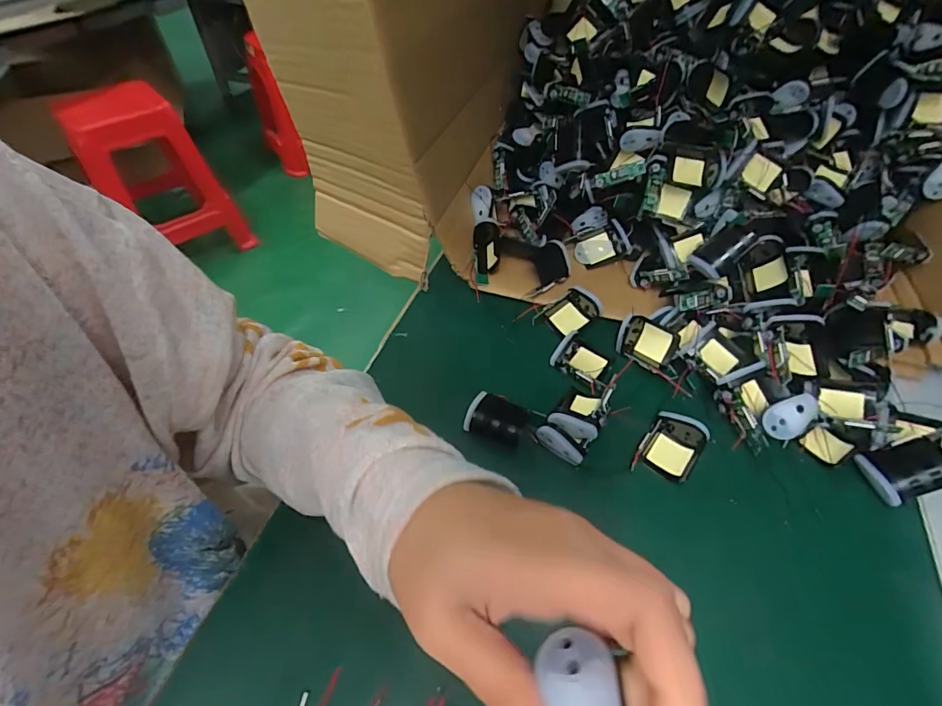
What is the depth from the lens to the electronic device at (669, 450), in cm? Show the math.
Opposite edges: (630, 470), (708, 428)
True size across the line of sight ≈ 6.2 cm
Apparent size = sqrt((708 - 630)^2 + (470 - 428)^2) = 89 px
Focal length ≈ 460 px
Depth = focal length * true size / apparent size = 460 * 6.2 / 89 = 32.0 cm
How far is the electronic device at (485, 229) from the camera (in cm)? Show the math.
Opposite edges: (483, 185), (487, 284)
True size across the line of sight ≈ 9.3 cm
Apparent size = sqrt((487 - 483)^2 + (284 - 185)^2) = 99 px
Depth = focal length * true size / apparent size = 460 * 9.3 / 99 = 43.2 cm
